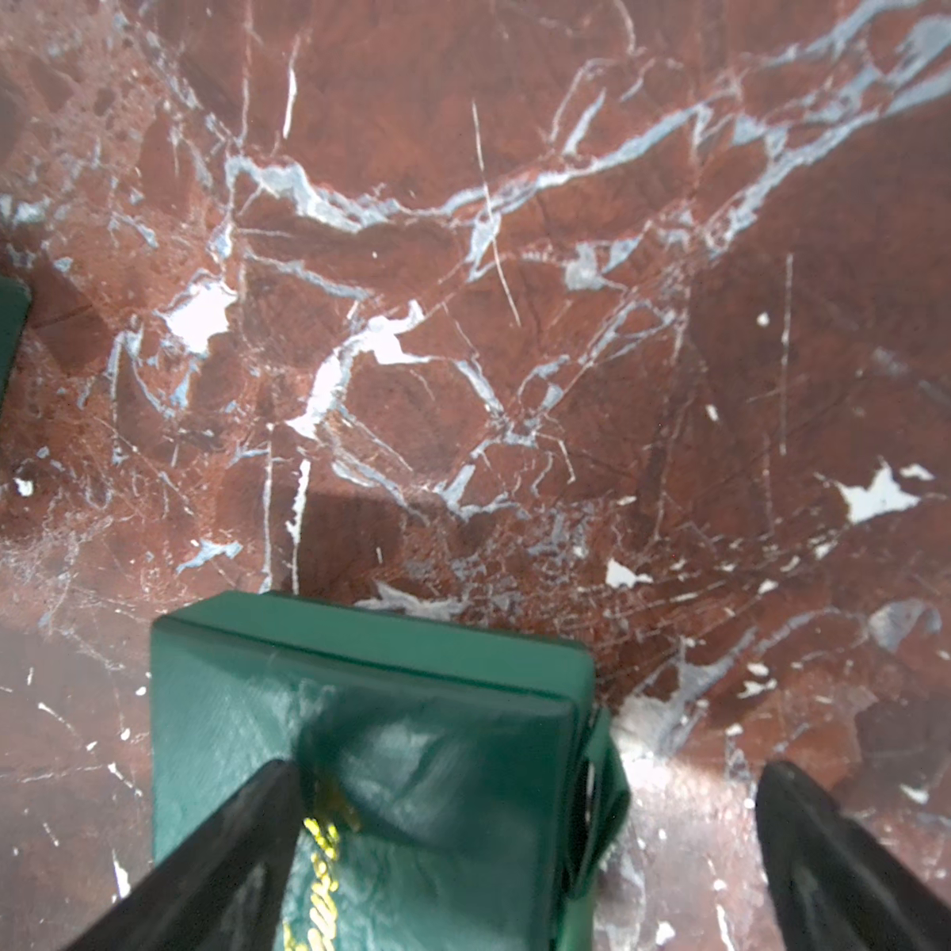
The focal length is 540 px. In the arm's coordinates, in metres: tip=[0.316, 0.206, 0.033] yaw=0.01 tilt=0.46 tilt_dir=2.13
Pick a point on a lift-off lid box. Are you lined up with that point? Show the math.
Lift-off lid box: at (375, 741)
Where the gripper would land: (525, 783)
Offset right in the image ≈ -0.025 m
Offset up in the image ≈ 0.008 m
Image right, in the arm's axes = (cos(yaw), sin(yaw)) = (cos(0.01), sin(0.01)) = (1.000, 0.010)
Image up, in the arm's axes = (-sin(yaw), cos(yaw)) = (-0.010, 1.000)
Move = offset right * image right + offset up * image up = -0.025 * (1.000, 0.010) + 0.008 * (-0.010, 1.000) = (-0.025, 0.008) m
Goal = tip + move = (0.316, 0.206) + (-0.025, 0.008) = (0.291, 0.214) m
Length of the move = sqrt((-0.025)^2 + 0.008^2) = 0.026 m
Lined up (within 0.02 m)? 0.026 >= 0.02, so no
